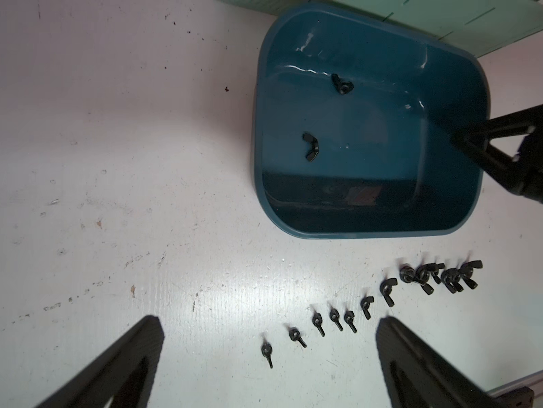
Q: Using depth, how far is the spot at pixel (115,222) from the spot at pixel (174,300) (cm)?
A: roughly 8.5 centimetres
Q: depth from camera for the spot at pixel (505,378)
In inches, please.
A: roughly 16.0 inches
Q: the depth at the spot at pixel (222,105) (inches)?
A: roughly 8.3 inches
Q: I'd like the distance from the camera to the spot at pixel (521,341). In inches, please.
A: roughly 16.1 inches
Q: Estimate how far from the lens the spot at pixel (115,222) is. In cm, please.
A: roughly 19.4 centimetres
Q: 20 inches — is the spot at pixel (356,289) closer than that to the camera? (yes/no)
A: yes
